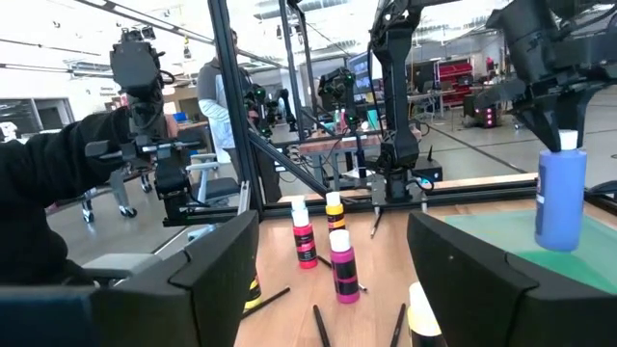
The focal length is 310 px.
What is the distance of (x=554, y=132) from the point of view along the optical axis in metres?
0.40

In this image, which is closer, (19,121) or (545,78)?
(545,78)

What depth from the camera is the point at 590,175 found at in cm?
275.9

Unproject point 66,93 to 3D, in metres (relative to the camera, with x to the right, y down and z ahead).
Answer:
(-3.654, -1.187, 4.701)

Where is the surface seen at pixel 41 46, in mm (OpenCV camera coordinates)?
(-3781, -1776, 4429)

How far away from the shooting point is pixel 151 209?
4.16 meters

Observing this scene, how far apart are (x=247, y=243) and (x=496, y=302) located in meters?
0.06

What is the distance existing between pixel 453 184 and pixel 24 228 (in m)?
0.94

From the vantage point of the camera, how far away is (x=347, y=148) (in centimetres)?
198.9

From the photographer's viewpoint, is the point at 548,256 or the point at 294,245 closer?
the point at 548,256

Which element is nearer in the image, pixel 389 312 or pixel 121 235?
pixel 389 312

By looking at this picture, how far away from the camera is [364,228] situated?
67.0 centimetres

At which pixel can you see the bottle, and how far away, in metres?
[559,194], 0.408 metres

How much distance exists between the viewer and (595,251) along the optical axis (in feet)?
1.39

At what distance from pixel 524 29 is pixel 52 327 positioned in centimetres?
52.7

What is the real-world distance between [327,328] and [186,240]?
288.2 centimetres

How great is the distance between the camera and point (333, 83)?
212.4cm

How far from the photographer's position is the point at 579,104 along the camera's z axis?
0.40 m
